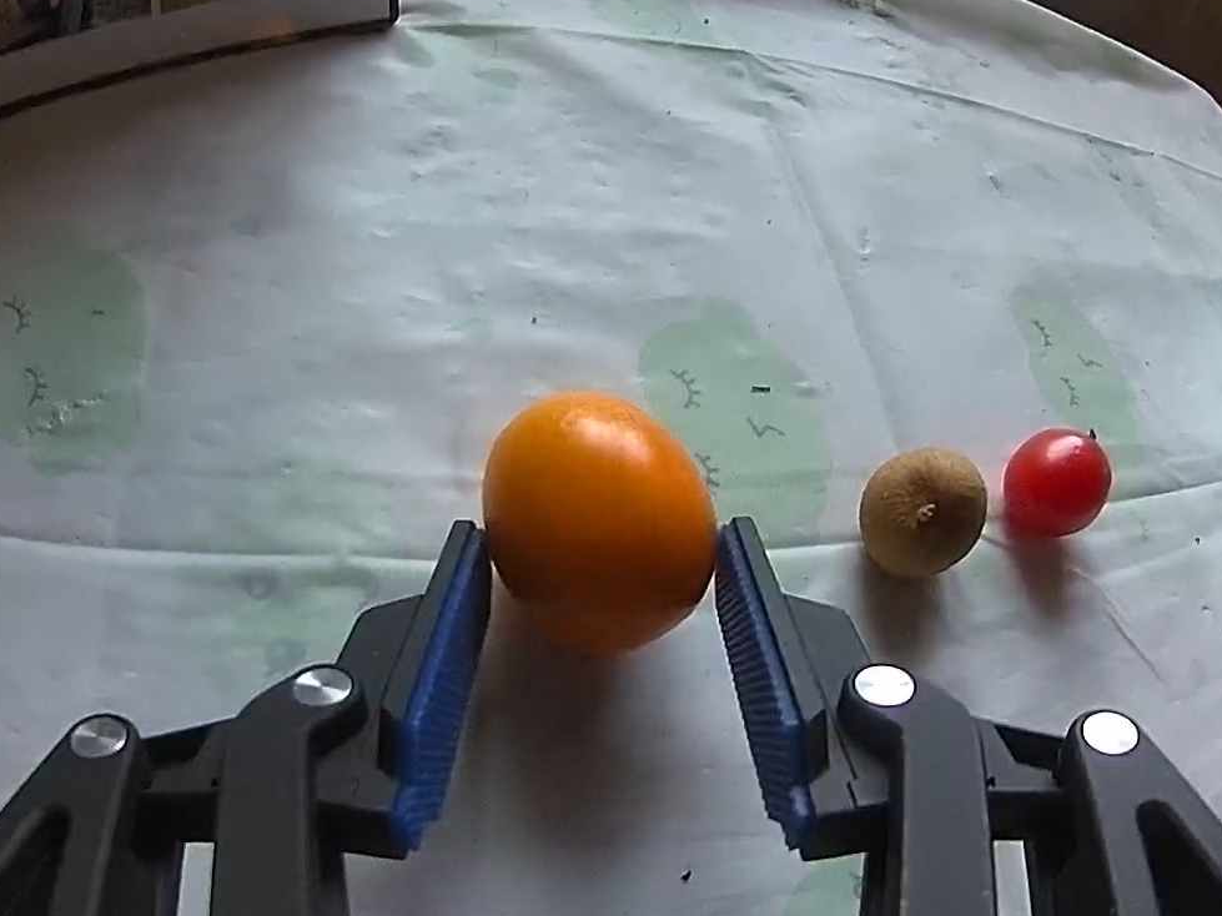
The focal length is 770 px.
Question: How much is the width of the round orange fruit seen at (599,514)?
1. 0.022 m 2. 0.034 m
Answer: 2.

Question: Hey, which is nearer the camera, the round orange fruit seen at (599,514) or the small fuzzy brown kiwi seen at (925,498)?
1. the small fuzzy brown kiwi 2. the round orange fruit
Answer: 2.

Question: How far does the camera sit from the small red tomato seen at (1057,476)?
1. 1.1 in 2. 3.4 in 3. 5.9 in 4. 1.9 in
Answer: 3.

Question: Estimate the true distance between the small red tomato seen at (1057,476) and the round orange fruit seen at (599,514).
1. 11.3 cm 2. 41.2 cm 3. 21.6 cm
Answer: 1.

